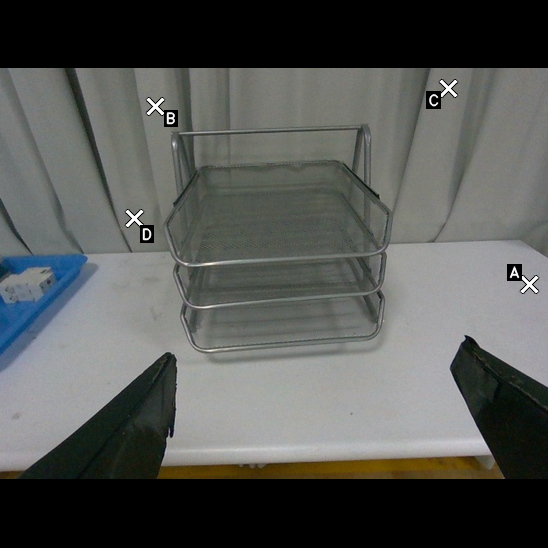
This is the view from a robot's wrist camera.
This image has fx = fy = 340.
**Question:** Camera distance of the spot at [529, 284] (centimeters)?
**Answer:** 61.3 cm

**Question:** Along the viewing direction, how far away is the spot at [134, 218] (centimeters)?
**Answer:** 71.4 cm

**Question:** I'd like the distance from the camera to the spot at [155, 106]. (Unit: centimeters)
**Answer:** 57.6 cm

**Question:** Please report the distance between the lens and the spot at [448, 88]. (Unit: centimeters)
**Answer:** 57.4 cm

